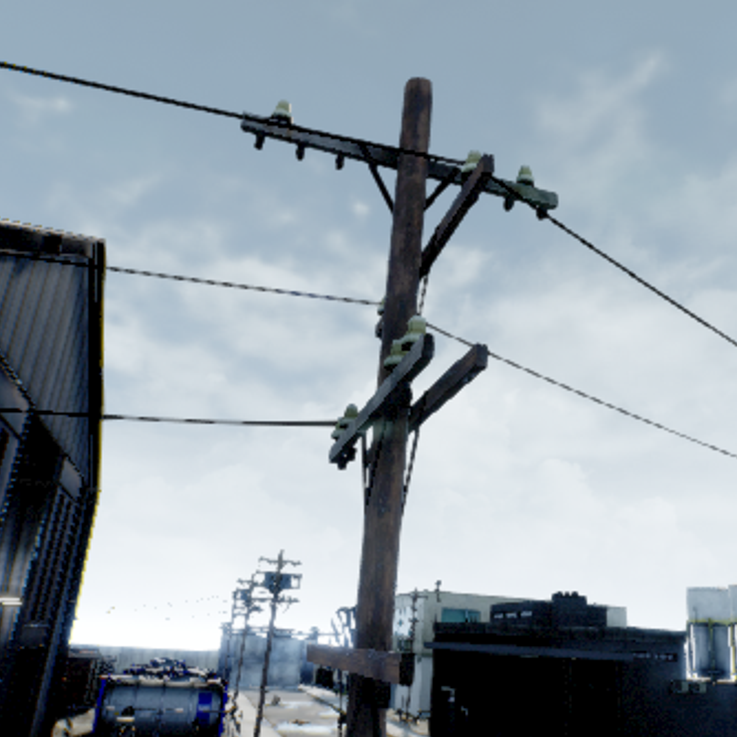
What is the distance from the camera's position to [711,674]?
62911 millimetres

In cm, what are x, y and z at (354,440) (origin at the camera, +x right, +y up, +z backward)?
(-6, -47, -469)

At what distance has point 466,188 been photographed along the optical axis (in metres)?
3.91

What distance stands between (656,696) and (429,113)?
36.1 meters

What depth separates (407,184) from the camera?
15.7 ft

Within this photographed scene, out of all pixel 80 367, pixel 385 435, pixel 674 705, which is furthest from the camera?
pixel 674 705

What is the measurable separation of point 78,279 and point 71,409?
4.94 metres

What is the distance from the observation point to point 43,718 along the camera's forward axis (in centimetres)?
3026

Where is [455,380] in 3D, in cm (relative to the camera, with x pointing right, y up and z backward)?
(46, -6, -352)

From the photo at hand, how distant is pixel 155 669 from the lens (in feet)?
167

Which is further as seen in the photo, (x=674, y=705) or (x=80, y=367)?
(x=674, y=705)

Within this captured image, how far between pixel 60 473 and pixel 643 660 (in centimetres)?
2775

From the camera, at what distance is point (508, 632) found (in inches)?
1592

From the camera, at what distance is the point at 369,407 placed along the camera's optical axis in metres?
4.20

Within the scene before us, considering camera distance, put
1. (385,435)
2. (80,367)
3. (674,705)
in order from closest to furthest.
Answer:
(385,435) < (80,367) < (674,705)

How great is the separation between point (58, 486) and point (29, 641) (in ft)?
16.9

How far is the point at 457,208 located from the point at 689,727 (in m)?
37.7

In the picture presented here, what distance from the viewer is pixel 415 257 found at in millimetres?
4627

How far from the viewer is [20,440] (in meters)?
18.9

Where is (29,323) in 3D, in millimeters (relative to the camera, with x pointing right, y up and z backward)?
(-8293, 1125, -18563)

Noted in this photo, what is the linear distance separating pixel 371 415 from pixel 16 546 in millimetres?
31983
